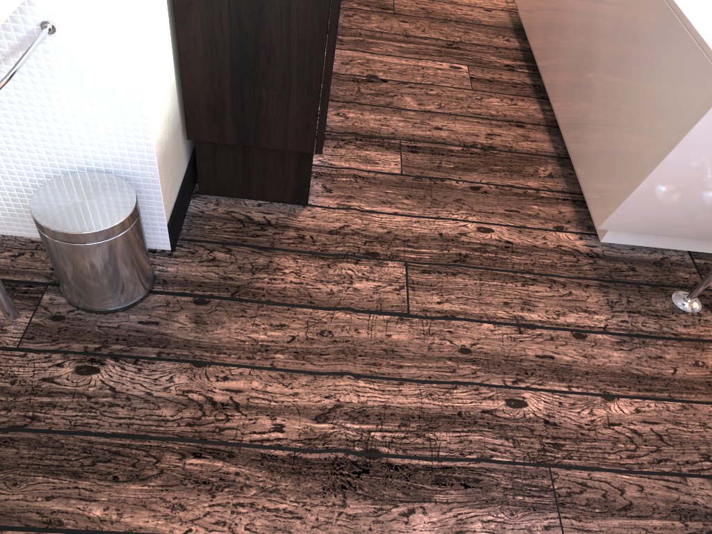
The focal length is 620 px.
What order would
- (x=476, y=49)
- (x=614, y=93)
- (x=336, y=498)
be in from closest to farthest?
(x=336, y=498), (x=614, y=93), (x=476, y=49)

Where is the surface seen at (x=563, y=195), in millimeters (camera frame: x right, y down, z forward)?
(693, -320, 2056)

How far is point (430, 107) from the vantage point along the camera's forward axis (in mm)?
2338

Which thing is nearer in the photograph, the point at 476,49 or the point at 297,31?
the point at 297,31

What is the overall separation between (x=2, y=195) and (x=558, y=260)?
59.4 inches

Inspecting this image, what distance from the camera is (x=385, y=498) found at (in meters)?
1.29

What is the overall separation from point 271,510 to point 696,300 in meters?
1.34

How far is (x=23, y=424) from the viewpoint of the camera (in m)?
1.28

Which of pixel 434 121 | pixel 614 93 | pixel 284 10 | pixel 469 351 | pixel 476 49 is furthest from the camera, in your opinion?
pixel 476 49

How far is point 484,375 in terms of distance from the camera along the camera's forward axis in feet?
4.97

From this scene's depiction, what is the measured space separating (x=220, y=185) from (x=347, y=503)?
0.99 m

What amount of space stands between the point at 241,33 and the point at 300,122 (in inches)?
10.5

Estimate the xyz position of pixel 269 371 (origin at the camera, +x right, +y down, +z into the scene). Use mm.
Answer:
(-203, 188, 1445)

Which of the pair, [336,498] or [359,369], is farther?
[359,369]

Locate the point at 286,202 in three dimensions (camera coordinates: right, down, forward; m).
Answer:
(-0.21, -0.27, 1.85)

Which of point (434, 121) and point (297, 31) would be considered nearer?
point (297, 31)

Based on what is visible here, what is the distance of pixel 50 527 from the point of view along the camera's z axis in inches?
45.8

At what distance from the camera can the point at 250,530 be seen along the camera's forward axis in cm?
121

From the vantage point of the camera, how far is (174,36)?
1459 mm

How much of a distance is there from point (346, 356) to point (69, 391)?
62 cm

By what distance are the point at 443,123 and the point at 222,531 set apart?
1631 mm

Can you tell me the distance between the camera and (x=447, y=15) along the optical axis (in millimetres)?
2936

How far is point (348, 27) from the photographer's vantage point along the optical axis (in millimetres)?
2718
